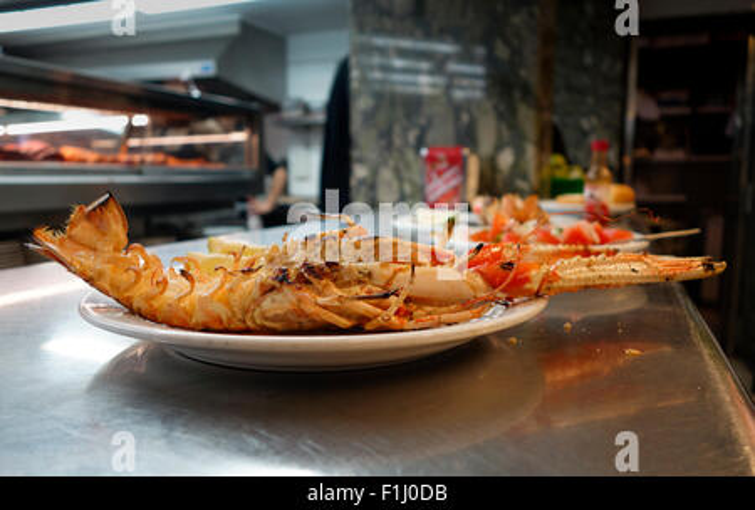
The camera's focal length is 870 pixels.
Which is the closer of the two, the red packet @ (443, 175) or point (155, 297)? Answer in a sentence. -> It's point (155, 297).
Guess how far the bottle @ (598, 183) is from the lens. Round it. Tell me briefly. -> Roughly 1.3 meters.
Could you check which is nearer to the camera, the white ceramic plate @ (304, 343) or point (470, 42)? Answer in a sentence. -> That would be the white ceramic plate @ (304, 343).
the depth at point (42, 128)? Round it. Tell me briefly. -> Depth: 1.7 meters.
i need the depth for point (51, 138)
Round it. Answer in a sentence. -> Point (51, 138) sits about 1.7 meters away.
